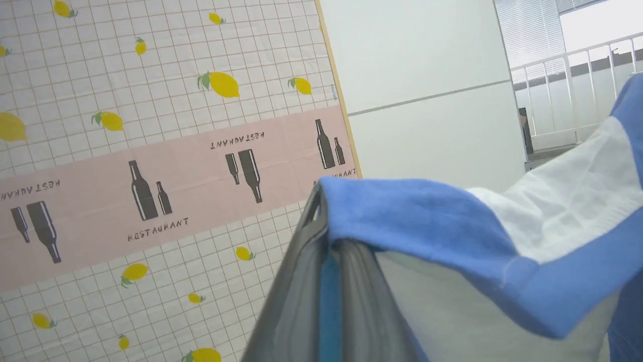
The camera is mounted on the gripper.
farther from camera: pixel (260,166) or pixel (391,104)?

pixel (391,104)

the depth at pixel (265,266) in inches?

33.8

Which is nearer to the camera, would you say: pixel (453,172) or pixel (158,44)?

pixel (158,44)

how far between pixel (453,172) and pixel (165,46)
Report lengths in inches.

51.3

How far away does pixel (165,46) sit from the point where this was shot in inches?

31.4

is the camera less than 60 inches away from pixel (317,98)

Yes

